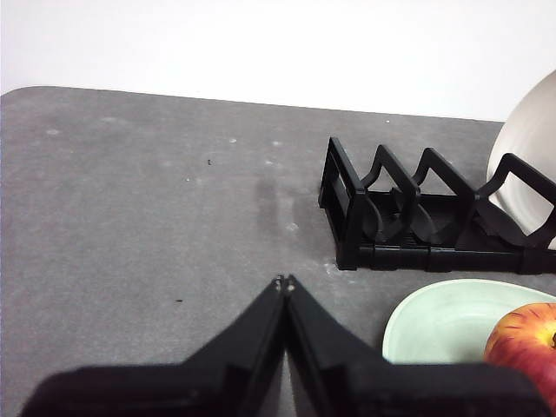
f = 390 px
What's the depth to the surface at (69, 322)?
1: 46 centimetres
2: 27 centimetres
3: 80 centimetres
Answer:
2
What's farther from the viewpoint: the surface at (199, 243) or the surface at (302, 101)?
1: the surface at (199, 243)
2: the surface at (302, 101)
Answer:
2
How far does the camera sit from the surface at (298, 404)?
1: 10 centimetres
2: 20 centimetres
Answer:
1
